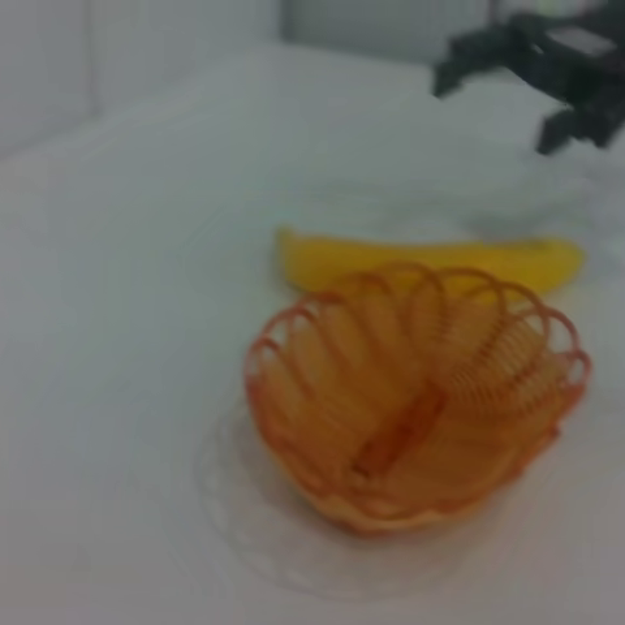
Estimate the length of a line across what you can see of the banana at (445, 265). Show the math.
Actual size ≈ 18.2 cm
Edge pixels: (281, 259), (579, 270)
Size in the image = √((579 - 281)² + (270 - 259)²) = 298 px
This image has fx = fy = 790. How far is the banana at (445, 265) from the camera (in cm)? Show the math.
Distance = focal length × actual size / size in the image = 790 × 18.2 / 298 = 48.2 cm
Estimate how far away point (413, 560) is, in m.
0.307
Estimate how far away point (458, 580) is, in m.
0.300
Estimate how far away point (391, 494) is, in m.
0.328
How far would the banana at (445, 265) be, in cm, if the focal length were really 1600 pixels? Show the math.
Distance = focal length × actual size / size in the image = 1600 × 18.2 / 298 = 97.7 cm
